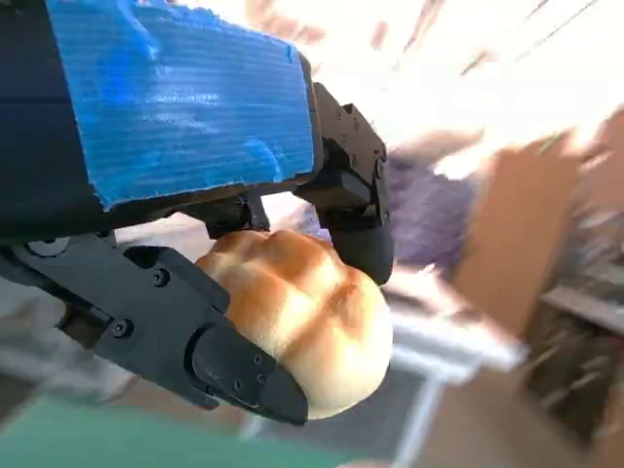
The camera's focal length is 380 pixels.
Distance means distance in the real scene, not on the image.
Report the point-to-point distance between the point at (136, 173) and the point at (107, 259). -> 2.4 cm
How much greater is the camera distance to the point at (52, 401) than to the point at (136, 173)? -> 37.6 cm
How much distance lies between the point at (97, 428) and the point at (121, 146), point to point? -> 45.2 cm
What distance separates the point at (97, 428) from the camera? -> 40.0 cm
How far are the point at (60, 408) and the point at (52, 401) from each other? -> 2.0 cm
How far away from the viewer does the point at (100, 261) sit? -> 7.1 cm
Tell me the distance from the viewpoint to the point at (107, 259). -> 7.2 cm
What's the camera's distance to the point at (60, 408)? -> 42.4 cm
